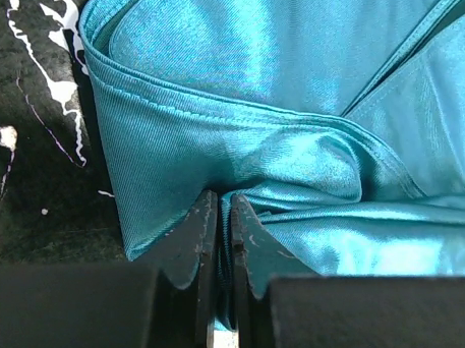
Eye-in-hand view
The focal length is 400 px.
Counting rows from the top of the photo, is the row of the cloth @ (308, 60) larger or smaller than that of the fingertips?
smaller
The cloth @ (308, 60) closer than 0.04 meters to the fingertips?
no
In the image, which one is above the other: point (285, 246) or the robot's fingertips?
the robot's fingertips
